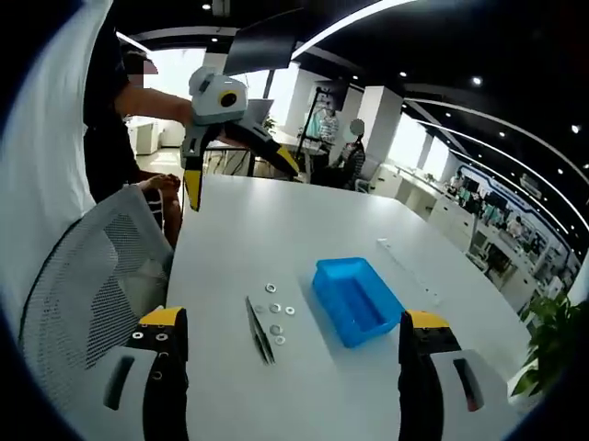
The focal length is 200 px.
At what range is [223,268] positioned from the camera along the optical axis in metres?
0.342

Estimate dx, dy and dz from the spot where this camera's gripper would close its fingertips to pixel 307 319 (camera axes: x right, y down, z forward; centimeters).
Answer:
(1.7, 9.4, 16.9)

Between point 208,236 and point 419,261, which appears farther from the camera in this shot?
point 419,261

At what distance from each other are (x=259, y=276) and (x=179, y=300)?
0.156m

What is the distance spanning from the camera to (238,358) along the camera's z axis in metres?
0.207

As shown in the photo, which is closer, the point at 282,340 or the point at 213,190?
the point at 282,340

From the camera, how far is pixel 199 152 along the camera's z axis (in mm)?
217

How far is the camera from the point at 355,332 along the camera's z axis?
0.792 ft

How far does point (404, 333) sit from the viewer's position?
85mm

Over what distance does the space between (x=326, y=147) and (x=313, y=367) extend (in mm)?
2503

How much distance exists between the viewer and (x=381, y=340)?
0.277 meters

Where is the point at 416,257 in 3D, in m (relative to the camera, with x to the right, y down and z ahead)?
(0.412, 0.112, 0.565)

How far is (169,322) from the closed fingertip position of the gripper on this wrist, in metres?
0.086

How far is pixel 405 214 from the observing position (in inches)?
37.71

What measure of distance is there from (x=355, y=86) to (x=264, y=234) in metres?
5.063

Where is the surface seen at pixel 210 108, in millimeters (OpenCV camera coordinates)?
(-112, -154, 207)

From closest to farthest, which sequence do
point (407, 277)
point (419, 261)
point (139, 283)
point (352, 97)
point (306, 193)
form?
point (139, 283)
point (407, 277)
point (419, 261)
point (306, 193)
point (352, 97)

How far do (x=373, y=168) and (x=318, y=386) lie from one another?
9.512 feet

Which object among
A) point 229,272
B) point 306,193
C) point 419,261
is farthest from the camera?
point 306,193

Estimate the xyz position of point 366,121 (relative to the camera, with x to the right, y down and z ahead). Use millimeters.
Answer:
(1625, -2353, 3776)

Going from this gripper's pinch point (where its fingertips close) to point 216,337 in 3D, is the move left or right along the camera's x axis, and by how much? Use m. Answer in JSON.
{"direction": "left", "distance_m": 0.114}

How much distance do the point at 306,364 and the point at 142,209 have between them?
36.5cm

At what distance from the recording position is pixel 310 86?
3.693m

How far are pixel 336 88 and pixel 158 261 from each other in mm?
2044

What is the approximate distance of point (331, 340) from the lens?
26.7cm

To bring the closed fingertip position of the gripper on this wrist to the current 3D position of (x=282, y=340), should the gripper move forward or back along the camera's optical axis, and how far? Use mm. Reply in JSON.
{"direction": "forward", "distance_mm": 125}

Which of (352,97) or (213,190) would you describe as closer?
(213,190)
